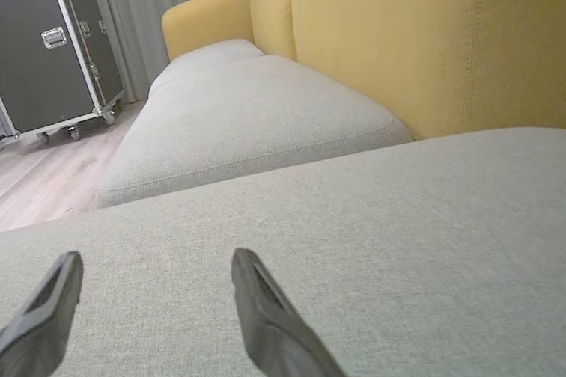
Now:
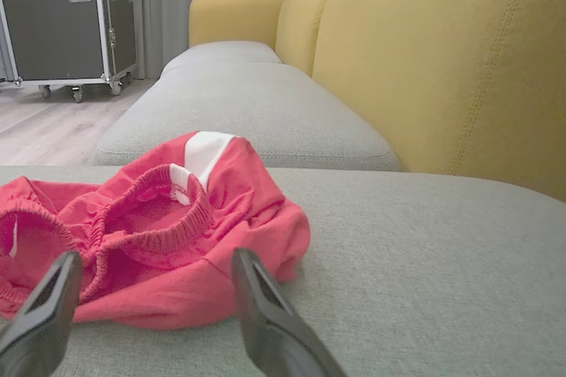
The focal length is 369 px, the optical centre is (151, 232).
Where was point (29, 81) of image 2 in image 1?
[27, 132]
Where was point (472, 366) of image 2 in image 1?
[536, 361]
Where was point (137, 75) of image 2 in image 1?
[127, 99]
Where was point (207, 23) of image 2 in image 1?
[181, 34]
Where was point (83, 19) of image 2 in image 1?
[63, 61]
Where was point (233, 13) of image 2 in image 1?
[205, 18]
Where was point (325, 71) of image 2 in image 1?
[308, 52]
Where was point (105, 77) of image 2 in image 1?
[96, 110]
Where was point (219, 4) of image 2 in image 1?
[189, 12]
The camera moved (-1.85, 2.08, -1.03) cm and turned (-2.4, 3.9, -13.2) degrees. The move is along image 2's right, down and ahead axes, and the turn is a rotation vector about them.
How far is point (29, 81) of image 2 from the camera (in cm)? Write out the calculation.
In image 1: (27, 132)
Lens distortion: small
Without the rotation = (27, 132) rotated by (2.4, -3.9, 13.2) degrees = (26, 83)
Disparity in x = 26 − 29 = -3 px, too small to triangulate
Depth by eye ≈ 272.2 cm
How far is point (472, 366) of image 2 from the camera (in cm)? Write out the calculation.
In image 1: (536, 361)
Lens distortion: too large to triangulate
Depth by eye ≈ 19.2 cm
